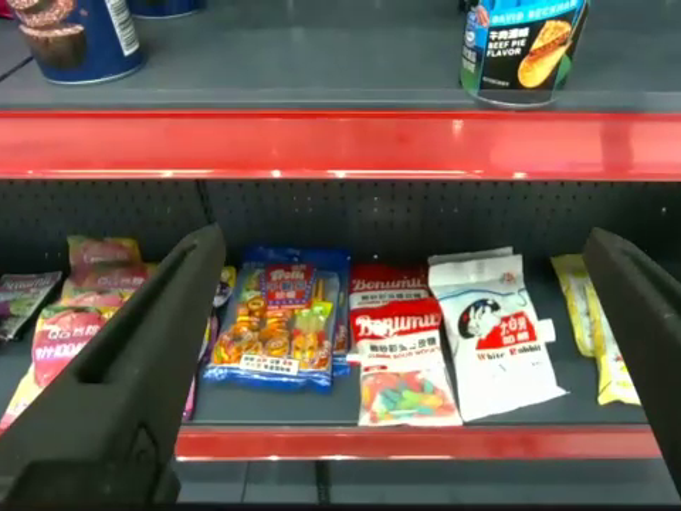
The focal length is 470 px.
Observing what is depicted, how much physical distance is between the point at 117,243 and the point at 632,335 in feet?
2.556

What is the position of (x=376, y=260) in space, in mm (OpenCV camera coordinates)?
(57, 9, 743)

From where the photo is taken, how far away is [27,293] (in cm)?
72.8

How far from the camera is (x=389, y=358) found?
1.903 ft

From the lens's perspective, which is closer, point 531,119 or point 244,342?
point 531,119

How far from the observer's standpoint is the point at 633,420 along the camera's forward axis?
53.7 centimetres

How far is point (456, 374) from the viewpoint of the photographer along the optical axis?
0.578 meters

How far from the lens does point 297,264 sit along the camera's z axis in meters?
0.696

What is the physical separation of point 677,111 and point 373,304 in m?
0.442

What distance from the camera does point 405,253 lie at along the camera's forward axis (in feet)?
2.397

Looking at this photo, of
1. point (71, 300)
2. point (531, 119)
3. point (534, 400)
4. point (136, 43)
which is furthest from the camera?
point (71, 300)

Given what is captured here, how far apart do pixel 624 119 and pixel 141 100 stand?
0.937 feet

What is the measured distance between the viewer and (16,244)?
0.768 meters

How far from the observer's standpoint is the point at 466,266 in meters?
0.645

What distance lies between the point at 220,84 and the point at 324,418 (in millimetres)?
403

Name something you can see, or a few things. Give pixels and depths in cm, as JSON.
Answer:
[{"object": "snack bags", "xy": [402, 341], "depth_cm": 58.8}]

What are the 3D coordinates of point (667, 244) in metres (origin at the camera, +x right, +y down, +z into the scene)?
(0.521, -0.017, 0.700)

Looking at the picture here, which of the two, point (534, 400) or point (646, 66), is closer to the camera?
point (646, 66)
